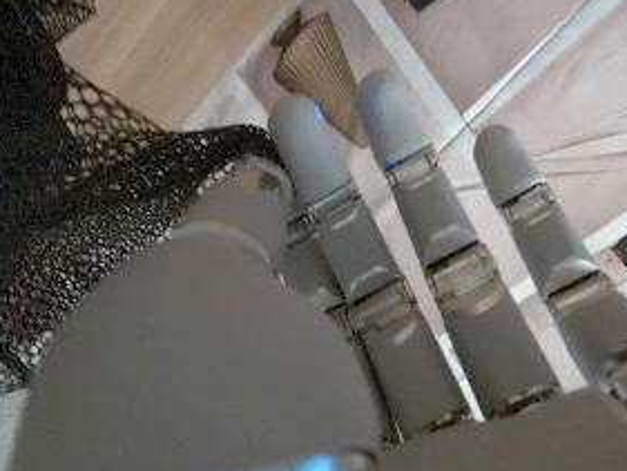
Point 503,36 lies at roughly 44.4 centimeters from the camera.
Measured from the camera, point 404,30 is 47.2 centimeters away.
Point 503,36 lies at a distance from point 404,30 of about 8.7 centimeters.
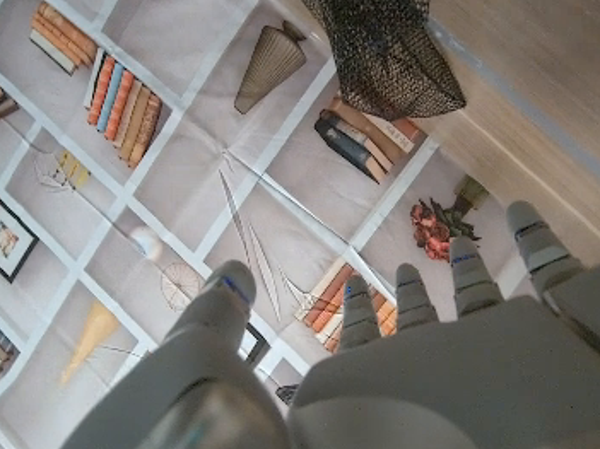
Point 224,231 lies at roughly 57.1 centimeters from the camera.
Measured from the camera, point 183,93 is 58.9 centimeters away.
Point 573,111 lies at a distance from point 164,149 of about 53.4 centimeters.
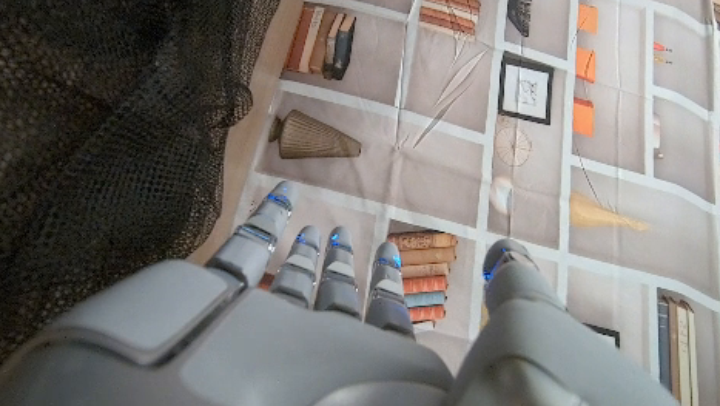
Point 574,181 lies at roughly 57.6 centimeters from the camera.
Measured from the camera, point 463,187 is 53.9 centimeters away.
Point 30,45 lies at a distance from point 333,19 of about 51.9 centimeters.
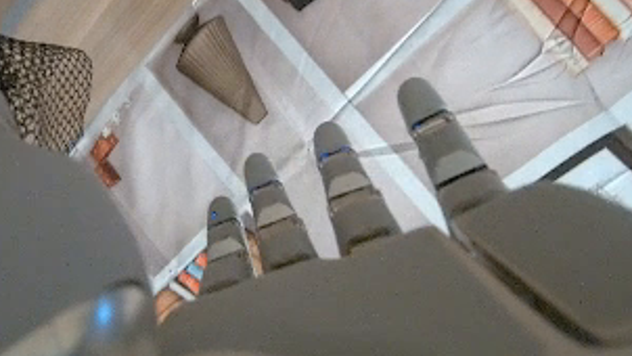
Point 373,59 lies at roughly 49.3 centimeters from the camera.
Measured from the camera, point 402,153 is 51.6 centimeters away.
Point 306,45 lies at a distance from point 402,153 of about 14.2 centimeters.
